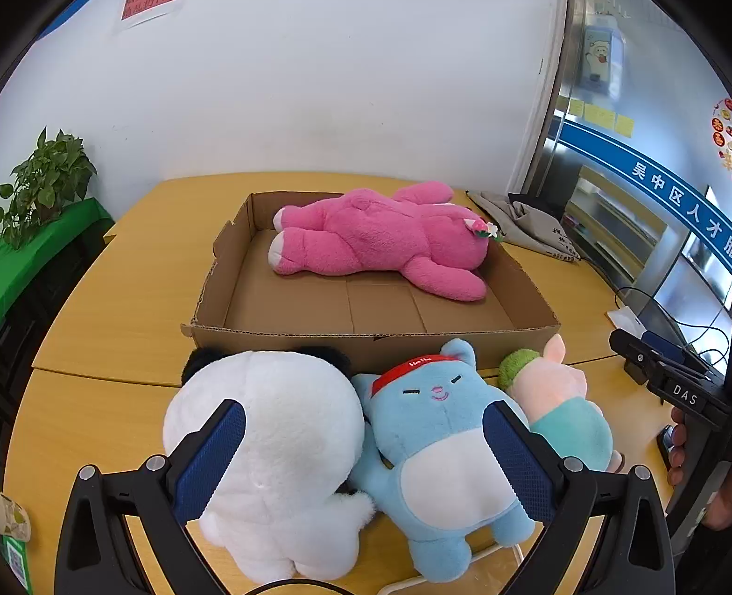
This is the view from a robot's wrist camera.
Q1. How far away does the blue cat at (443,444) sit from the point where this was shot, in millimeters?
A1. Roughly 183 millimeters from the viewpoint.

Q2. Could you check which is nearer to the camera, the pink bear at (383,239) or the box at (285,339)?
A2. It's the box.

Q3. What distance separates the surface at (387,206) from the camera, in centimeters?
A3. It's roughly 43.4 centimeters from the lens.

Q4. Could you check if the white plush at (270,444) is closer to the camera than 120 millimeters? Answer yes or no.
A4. no

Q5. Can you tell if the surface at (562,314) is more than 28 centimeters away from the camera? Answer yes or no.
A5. yes

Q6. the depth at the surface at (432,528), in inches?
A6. 6.1 inches, roughly.

